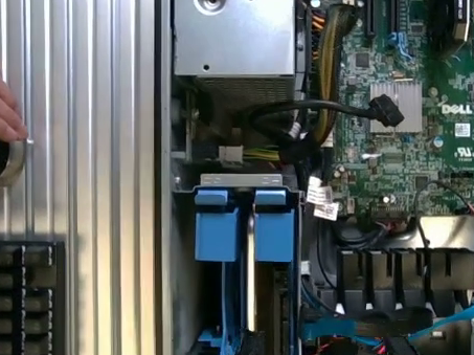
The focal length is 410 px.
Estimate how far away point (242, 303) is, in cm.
24.4
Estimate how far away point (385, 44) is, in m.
0.36
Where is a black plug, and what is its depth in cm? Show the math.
Location: (387, 113)
Opposite edges: (373, 98), (398, 123)
Size in the image = √((398 − 373)² + (123 − 98)²) = 35 px
Actual size ≈ 2.6 cm
Distance = focal length × actual size / size in the image = 410 × 2.6 / 35 = 30.5 cm
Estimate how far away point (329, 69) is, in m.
0.28
